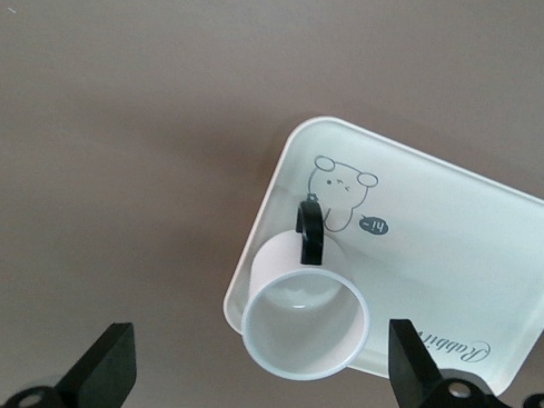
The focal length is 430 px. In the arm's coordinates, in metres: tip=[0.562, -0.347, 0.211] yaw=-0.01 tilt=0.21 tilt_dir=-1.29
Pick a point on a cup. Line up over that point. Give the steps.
Cup: at (306, 316)
Where the gripper would land: (263, 168)
Gap right in the picture: about 0.034 m
Gap up in the picture: about -0.144 m
Picture right, in the arm's axes = (cos(yaw), sin(yaw)) = (cos(-0.01), sin(-0.01)) = (1.000, -0.010)
Picture up, in the arm's axes = (-sin(yaw), cos(yaw)) = (0.010, 1.000)
Move = gap right * picture right + gap up * picture up = 0.034 * (1.000, -0.010) + (-0.144) * (0.010, 1.000) = (0.033, -0.144) m
New position = tip + move = (0.562, -0.347) + (0.033, -0.144) = (0.595, -0.491) m
Distance to move = sqrt(0.033^2 + (-0.144)^2) = 0.148 m
Already lined up (within 0.02 m)? 0.148 >= 0.02, so no
